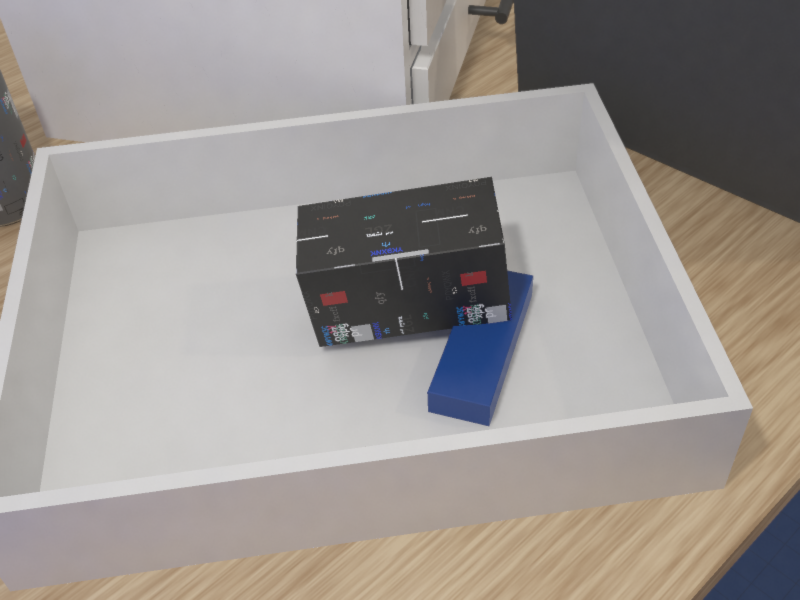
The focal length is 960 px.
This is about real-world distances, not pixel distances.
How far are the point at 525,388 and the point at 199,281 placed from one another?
0.799ft

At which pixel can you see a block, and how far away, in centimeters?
(479, 361), 58.6 centimeters

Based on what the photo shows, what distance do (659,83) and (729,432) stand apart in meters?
0.294

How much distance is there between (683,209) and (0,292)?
0.500m

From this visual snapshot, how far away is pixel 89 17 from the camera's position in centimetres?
70.8

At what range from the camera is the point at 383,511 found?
513 millimetres

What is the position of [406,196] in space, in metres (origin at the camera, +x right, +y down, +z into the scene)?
(0.004, -0.065, 0.598)

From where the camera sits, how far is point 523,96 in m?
0.689

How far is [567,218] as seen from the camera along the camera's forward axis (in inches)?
27.71

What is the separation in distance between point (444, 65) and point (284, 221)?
0.178 m

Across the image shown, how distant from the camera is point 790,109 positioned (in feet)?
2.061

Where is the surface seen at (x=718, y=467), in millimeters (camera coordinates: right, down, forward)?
(175, 92, 526)

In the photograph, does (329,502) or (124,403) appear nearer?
(329,502)

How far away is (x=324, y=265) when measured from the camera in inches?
22.31

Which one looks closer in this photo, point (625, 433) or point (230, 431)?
point (625, 433)

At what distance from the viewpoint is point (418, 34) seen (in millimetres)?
674

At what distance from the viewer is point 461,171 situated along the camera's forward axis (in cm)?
72.7

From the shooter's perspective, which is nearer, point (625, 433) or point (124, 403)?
point (625, 433)
